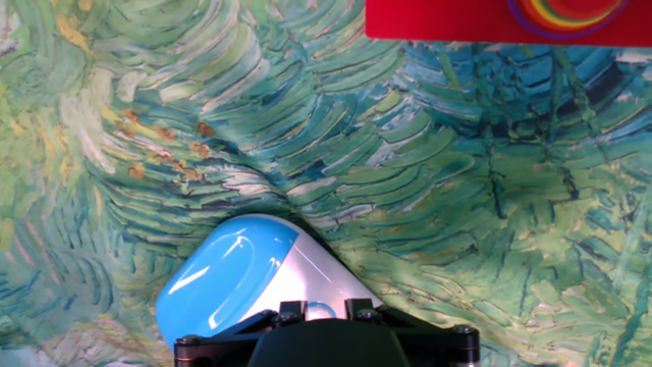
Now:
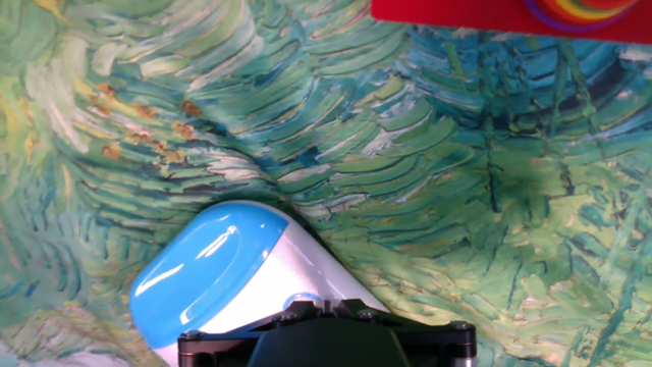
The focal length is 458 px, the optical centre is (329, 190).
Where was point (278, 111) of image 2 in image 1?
[285, 128]
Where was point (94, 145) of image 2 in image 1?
[120, 166]
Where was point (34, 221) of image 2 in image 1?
[70, 239]
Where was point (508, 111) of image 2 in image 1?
[507, 119]
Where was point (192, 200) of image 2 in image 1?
[210, 215]
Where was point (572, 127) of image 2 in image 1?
[571, 132]
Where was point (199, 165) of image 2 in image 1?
[215, 182]
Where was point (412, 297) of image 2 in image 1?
[423, 305]
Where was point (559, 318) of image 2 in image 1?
[574, 324]
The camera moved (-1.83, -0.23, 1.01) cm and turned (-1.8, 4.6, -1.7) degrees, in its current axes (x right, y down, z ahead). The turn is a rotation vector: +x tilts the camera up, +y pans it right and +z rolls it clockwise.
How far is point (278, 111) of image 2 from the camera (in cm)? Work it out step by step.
Same point in image 1: (285, 128)
Lens distortion: small
With the camera's turn undone = (285, 128) rotated by (1.8, -4.6, 1.7) degrees = (249, 111)
Disparity in x = 249 - 278 = -29 px
Pixels from centre = 249 - 329 = -80 px
Depth = (focal length · move right - pixels from centre · move ahead) / disparity = (458 · (-1.83) - (-80) · 1.01) / (-29) = (-838.14 - (-80.8)) / (-29) = -757.34 / (-29) = 26.1 cm
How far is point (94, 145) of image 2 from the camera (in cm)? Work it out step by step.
Same point in image 1: (120, 166)
Lens distortion: small
With the camera's turn undone = (120, 166) rotated by (1.8, -4.6, 1.7) degrees = (74, 143)
Disparity in x = 74 - 94 = -20 px
Pixels from centre = 74 - 329 = -255 px
Depth = (focal length · move right - pixels from centre · move ahead) / disparity = (458 · (-1.83) - (-255) · 1.01) / (-20) = (-838.14 - (-257.55)) / (-20) = -580.59 / (-20) = 29.0 cm
